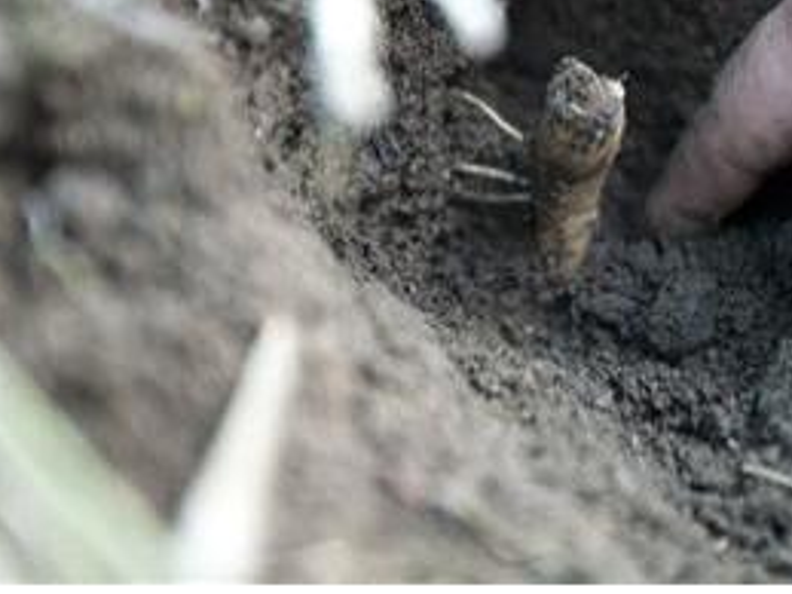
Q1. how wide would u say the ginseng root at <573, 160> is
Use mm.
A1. around 16 millimetres

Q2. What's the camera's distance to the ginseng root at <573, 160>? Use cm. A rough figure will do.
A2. around 50 centimetres

